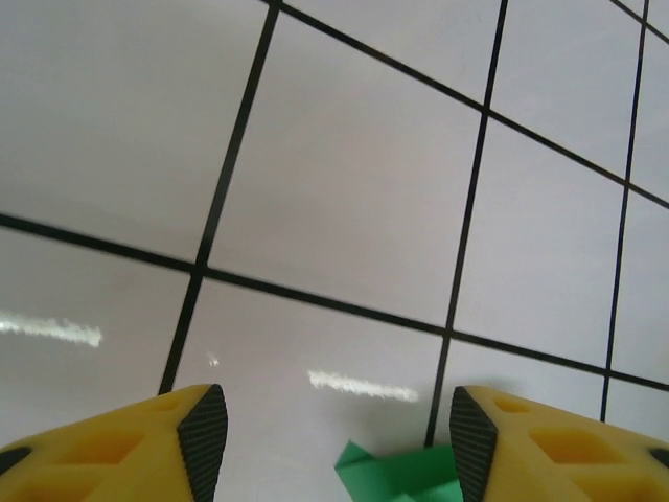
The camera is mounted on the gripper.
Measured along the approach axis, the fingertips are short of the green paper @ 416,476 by 0.02 m.
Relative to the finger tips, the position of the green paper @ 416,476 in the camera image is lower.
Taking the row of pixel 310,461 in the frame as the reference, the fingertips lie above it.
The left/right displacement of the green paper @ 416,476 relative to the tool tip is 0.03 m to the right.
